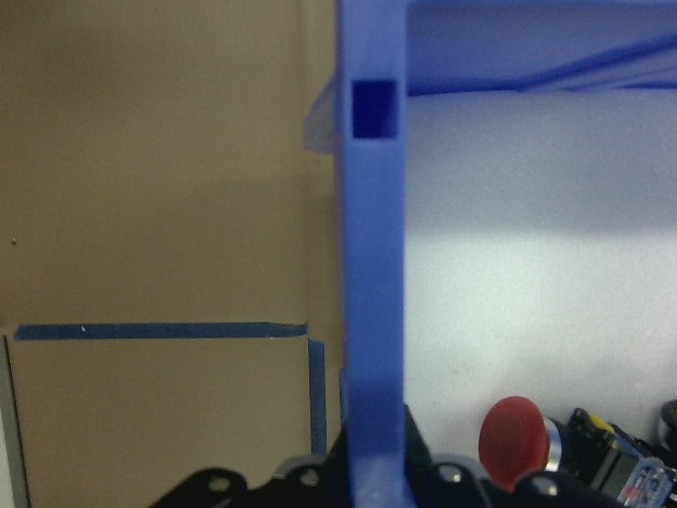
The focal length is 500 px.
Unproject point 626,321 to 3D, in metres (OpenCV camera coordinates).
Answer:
(0.128, 0.030, 0.221)

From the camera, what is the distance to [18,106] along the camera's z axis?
286mm

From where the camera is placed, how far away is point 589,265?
21.6cm

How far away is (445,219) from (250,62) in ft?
0.505

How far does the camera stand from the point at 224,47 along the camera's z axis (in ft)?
0.930

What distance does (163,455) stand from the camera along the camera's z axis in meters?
0.323

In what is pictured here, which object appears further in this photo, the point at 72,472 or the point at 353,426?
the point at 72,472

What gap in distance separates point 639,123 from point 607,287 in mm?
70

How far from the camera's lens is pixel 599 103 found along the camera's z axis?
0.665 feet

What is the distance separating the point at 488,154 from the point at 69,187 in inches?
9.27

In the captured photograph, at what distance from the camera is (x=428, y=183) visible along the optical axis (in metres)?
0.206

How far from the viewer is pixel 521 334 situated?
220 mm

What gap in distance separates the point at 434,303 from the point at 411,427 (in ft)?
0.272

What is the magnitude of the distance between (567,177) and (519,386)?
9.4 cm

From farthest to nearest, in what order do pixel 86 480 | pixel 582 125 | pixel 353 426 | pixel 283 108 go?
pixel 86 480
pixel 283 108
pixel 582 125
pixel 353 426

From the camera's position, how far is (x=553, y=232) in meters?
0.213

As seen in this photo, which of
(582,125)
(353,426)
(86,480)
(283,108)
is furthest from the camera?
(86,480)

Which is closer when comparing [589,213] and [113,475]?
[589,213]

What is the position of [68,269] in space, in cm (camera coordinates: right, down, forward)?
(-16.2, 0.9, 30.2)

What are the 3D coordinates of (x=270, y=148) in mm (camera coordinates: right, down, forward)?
(-40, -62, 293)

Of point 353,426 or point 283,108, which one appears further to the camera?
point 283,108

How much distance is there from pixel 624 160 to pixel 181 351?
26.0 cm

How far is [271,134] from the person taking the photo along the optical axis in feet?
0.958
